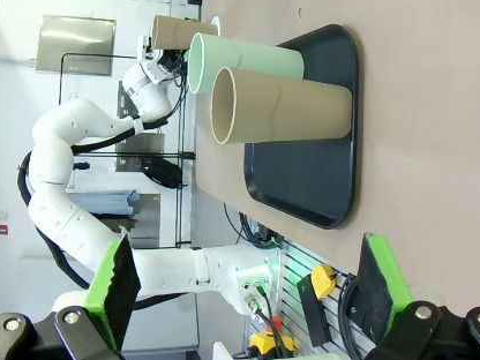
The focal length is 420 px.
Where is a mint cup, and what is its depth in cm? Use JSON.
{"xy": [211, 54], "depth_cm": 54.4}
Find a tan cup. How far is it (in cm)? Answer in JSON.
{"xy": [255, 106], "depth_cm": 43.1}
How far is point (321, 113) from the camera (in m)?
0.469
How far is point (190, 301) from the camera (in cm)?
448.6
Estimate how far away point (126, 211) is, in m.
3.972
